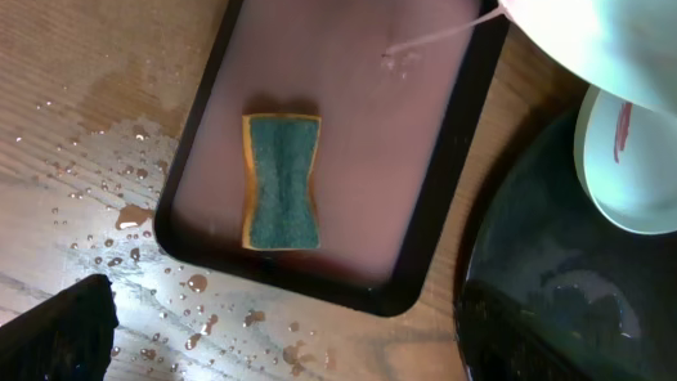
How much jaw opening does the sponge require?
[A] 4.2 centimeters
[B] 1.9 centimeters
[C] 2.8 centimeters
[A] 4.2 centimeters
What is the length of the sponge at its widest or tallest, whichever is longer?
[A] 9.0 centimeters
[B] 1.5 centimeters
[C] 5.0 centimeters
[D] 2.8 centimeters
[A] 9.0 centimeters
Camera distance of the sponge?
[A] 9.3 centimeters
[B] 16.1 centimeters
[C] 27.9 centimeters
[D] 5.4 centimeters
[C] 27.9 centimeters
